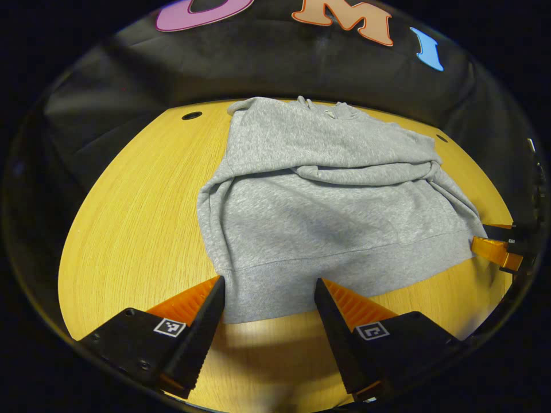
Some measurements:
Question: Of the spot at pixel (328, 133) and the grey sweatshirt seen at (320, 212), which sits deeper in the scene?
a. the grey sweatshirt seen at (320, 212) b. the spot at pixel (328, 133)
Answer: b. the spot at pixel (328, 133)

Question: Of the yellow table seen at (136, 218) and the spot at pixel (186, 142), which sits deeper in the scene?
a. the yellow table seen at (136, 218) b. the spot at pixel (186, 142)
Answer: b. the spot at pixel (186, 142)

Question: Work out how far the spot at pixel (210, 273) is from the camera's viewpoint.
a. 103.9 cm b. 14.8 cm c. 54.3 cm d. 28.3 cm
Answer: b. 14.8 cm

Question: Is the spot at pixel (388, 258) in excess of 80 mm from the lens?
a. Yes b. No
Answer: a. Yes

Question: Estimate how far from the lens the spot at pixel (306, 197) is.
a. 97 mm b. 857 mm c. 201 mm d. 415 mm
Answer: c. 201 mm

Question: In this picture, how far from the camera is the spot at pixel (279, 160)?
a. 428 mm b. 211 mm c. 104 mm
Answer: b. 211 mm

